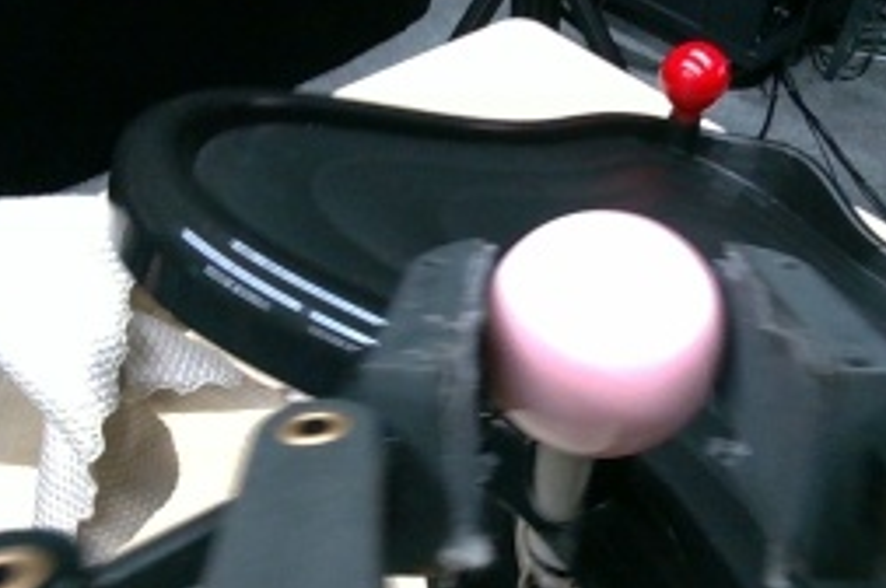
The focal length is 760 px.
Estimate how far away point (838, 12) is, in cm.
180.4
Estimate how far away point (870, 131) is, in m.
1.641
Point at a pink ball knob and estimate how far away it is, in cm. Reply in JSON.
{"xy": [604, 299], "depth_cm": 8.9}
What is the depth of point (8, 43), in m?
0.923
